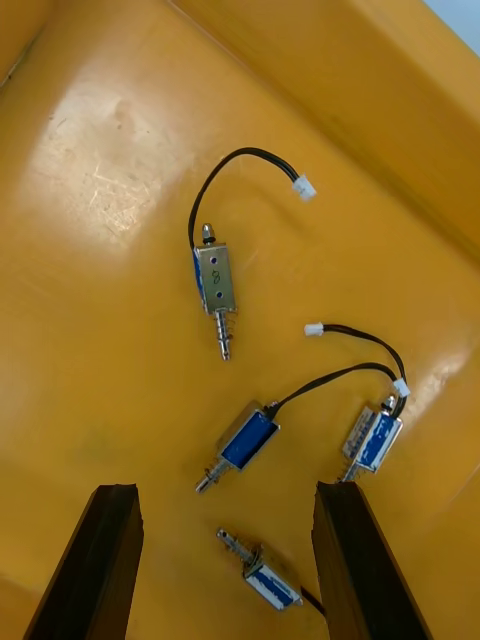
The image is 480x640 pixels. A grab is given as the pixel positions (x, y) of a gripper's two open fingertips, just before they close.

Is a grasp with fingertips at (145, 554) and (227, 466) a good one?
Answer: No

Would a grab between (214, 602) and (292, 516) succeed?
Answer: Yes

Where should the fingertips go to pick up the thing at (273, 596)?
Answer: [[227, 584], [280, 534]]

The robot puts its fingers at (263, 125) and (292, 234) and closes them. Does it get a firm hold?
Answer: Yes

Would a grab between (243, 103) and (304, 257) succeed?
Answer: Yes

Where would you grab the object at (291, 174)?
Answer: [[245, 188], [307, 167]]

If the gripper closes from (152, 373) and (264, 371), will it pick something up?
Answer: No

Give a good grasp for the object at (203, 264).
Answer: [[176, 299], [254, 285]]

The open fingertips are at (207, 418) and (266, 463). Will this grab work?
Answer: Yes

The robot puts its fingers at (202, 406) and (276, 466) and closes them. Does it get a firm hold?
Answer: Yes

